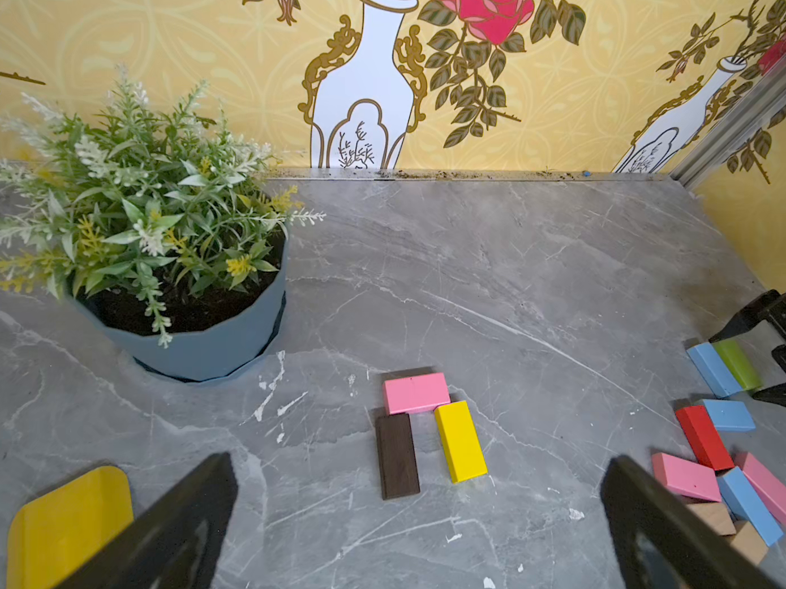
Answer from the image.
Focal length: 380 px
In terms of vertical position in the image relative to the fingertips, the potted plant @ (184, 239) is further up.
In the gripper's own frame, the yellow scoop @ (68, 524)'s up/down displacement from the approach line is 7 inches down.
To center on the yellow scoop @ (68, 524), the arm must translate left.
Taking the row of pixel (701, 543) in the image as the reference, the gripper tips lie above it.
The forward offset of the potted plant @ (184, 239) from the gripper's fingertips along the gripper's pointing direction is 5 inches.
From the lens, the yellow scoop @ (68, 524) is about 10 inches away.
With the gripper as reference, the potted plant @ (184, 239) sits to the left.
